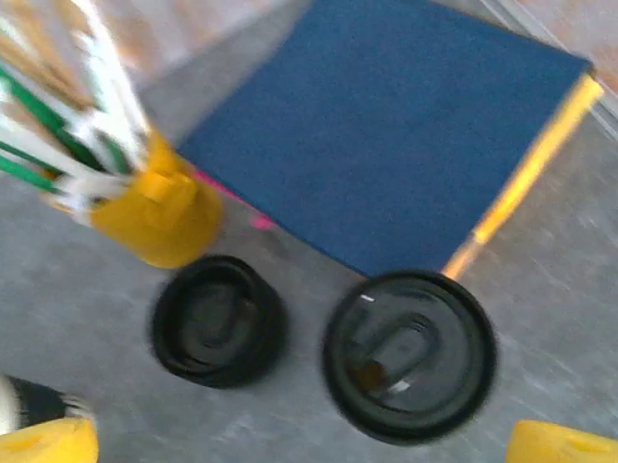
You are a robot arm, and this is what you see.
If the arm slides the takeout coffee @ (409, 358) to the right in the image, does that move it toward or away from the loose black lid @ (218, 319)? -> away from
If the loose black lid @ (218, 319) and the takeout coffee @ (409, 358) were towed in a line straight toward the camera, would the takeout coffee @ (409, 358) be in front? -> yes
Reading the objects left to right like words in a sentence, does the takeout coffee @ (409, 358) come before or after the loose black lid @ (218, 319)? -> after
